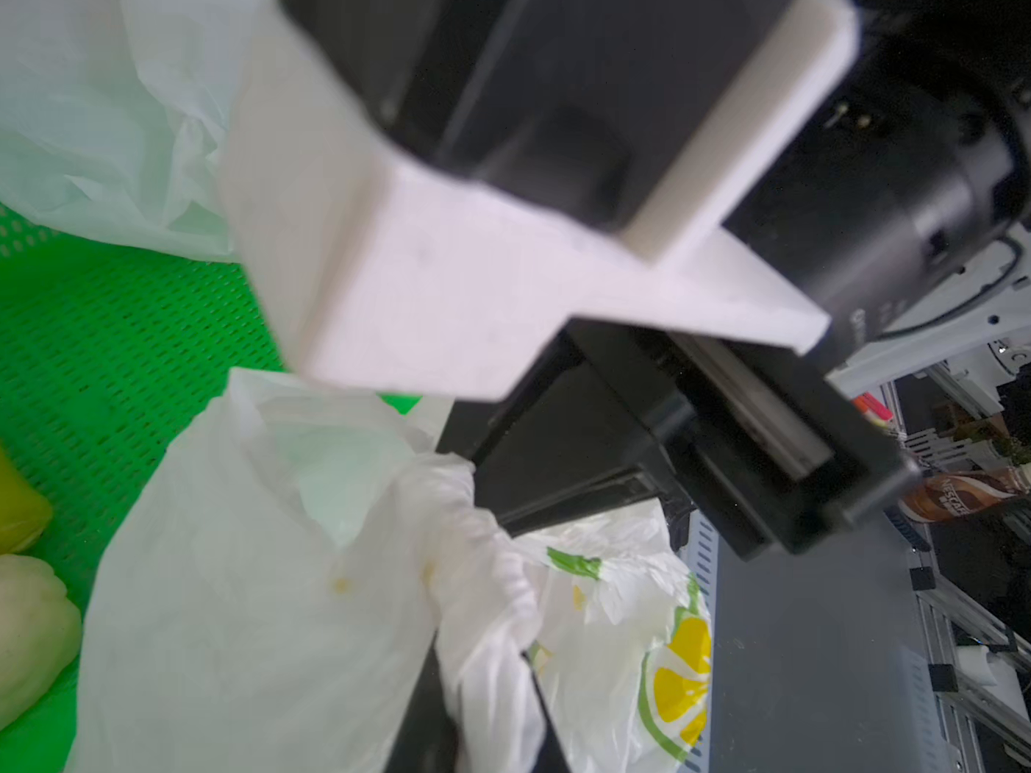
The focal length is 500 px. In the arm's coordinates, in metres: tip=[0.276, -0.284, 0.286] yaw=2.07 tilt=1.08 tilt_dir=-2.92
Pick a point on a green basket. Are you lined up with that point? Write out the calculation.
Green basket: at (87, 342)
Going straight down, the gripper lands at: (275, 678)
Offset right in the picture ~ -0.152 m
Offset up in the picture ~ 0.174 m
Picture right, in the arm's axes = (cos(yaw), sin(yaw)) = (cos(2.07), sin(2.07)) = (-0.479, 0.878)
Picture up, in the arm's axes = (-sin(yaw), cos(yaw)) = (-0.878, -0.479)
Move = offset right * picture right + offset up * picture up = -0.152 * (-0.479, 0.878) + 0.174 * (-0.878, -0.479) = (-0.080, -0.217) m
Goal = tip + move = (0.276, -0.284) + (-0.080, -0.217) = (0.196, -0.501) m
Length of the move = sqrt((-0.080)**2 + (-0.217)**2) = 0.231 m
Lined up (within 0.02 m)? 0.231 >= 0.02, so no
